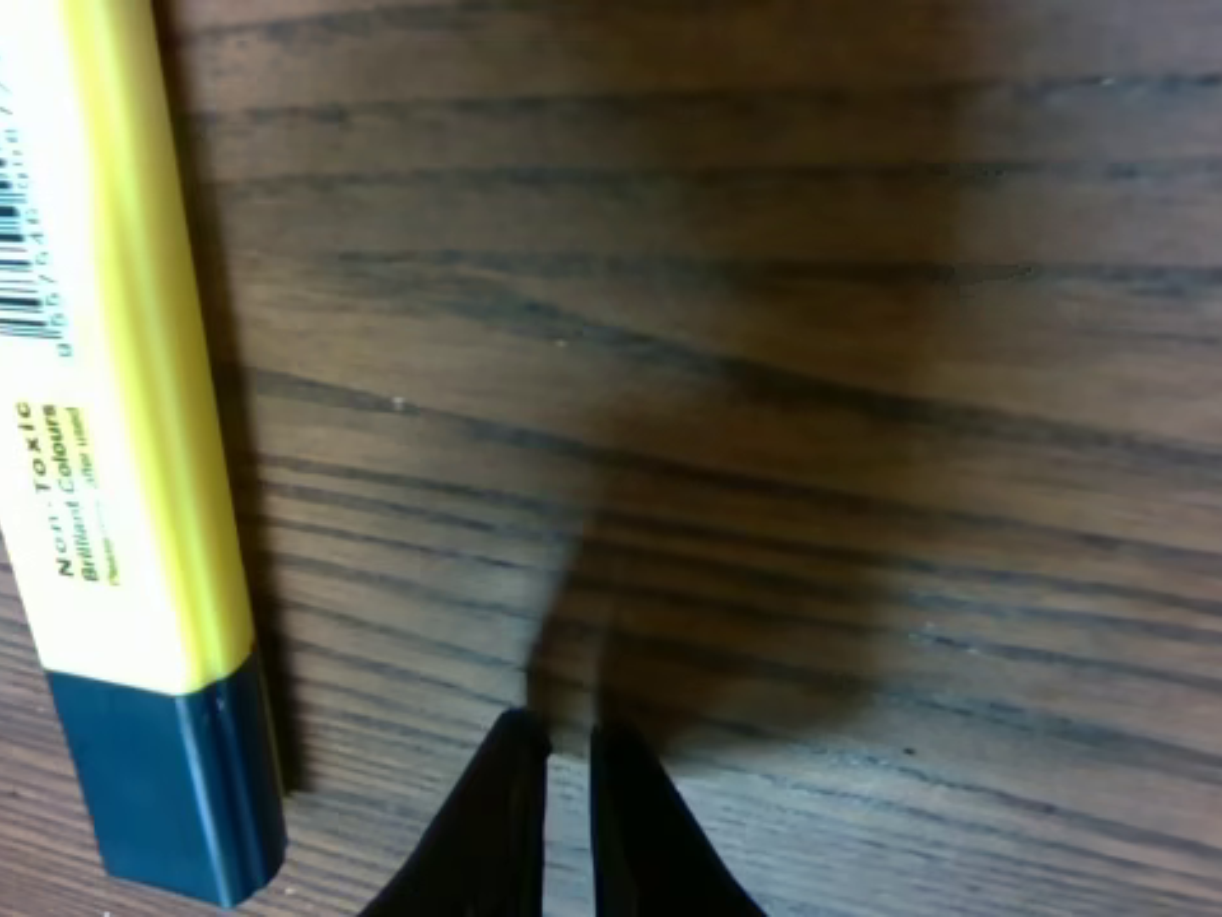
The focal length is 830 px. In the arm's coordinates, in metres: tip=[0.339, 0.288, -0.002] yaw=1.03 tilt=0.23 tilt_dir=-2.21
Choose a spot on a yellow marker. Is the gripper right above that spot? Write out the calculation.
Yellow marker: pixel (14, 87)
Where the gripper would land: (582, 733)
Error right in the picture ≈ -0.049 m
Error up in the picture ≈ 0.071 m
Picture right, in the arm's axes = (cos(yaw), sin(yaw)) = (cos(1.03), sin(1.03)) = (0.515, 0.857)
Picture up, in the arm's axes = (-sin(yaw), cos(yaw)) = (-0.857, 0.515)
Move = error right * picture right + error up * picture up = -0.049 * (0.515, 0.857) + 0.071 * (-0.857, 0.515) = (-0.086, -0.005) m
Goal = tip + move = (0.339, 0.288) + (-0.086, -0.005) = (0.253, 0.283) m
Distance to move = sqrt((-0.086)^2 + (-0.005)^2) = 0.086 m
Lined up (within 0.02 m)? 0.086 >= 0.02, so no
